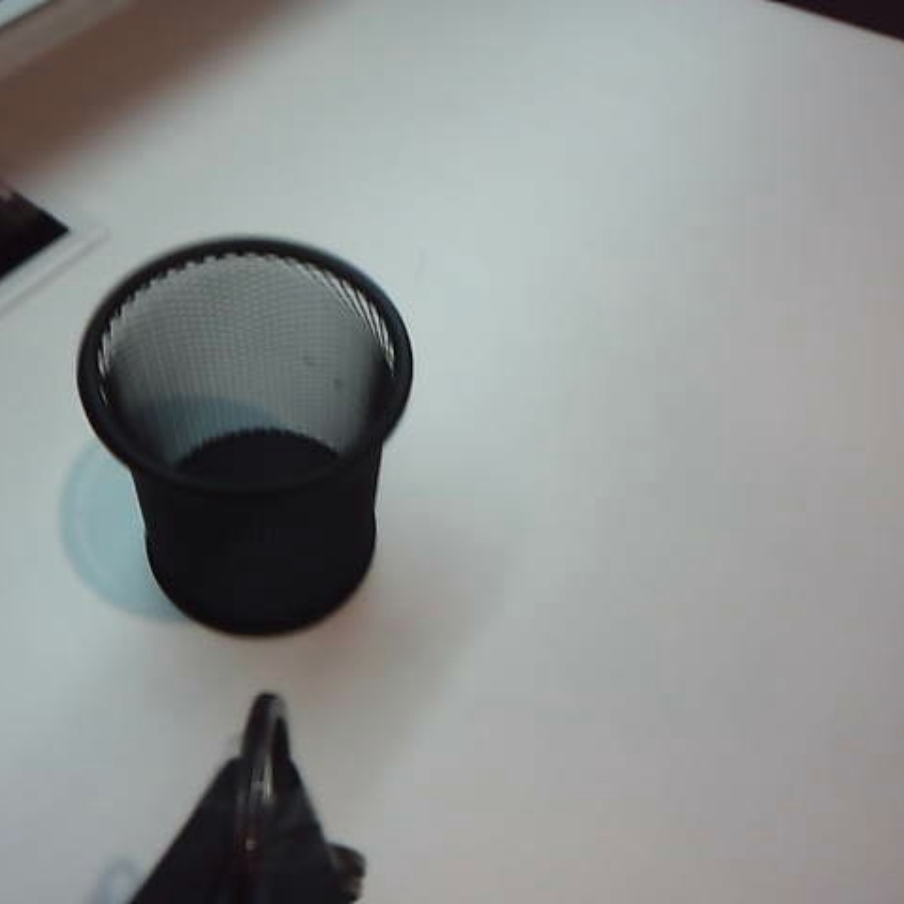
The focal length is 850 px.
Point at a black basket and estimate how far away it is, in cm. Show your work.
Pixel: (245, 362)
Endpoints: (193, 248), (342, 600)
Span in the image = √((342 - 193)² + (600 - 248)²) = 382 px
Physical span ≈ 12.8 cm
Depth = focal length · physical span / span in the image = 850 · 12.8 / 382 = 28.5 cm
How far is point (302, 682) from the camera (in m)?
0.284
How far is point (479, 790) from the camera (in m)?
0.267
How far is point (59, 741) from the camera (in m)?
0.271
